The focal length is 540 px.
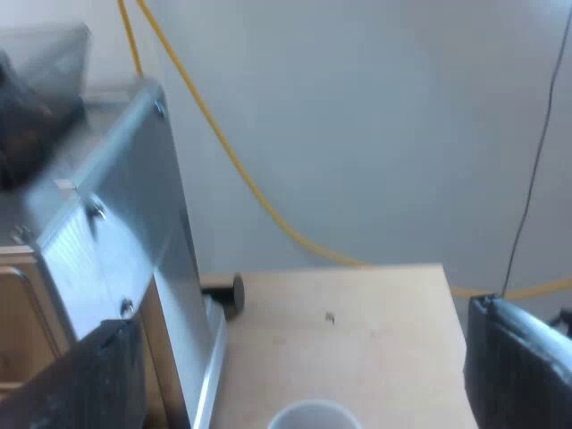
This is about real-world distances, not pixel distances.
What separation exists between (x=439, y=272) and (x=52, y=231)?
57.6cm

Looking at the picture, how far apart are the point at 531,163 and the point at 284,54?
1.781 ft

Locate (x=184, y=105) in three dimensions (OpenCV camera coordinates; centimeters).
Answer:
(-23.1, -25.3, 115.6)

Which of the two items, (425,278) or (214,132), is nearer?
(425,278)

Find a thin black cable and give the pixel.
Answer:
(538, 153)

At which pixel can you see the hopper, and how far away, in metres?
(41, 63), 0.358 metres

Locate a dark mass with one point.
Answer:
[27,107]

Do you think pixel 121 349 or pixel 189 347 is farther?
pixel 189 347

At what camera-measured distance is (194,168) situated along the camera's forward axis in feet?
3.975

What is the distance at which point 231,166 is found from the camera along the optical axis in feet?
3.947

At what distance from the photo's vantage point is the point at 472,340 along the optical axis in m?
0.104

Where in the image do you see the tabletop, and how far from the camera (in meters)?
(375, 313), 0.695 meters

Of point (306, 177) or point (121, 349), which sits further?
point (306, 177)

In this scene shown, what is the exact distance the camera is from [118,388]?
94 millimetres

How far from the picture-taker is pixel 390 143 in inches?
44.32

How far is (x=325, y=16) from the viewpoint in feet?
3.430

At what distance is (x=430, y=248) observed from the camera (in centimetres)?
124.1

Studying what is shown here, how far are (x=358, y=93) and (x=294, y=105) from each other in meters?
0.133

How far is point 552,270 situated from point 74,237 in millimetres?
1167

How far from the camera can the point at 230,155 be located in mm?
1178

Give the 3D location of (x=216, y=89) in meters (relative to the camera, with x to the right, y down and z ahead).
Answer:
(-0.160, -0.280, 1.136)
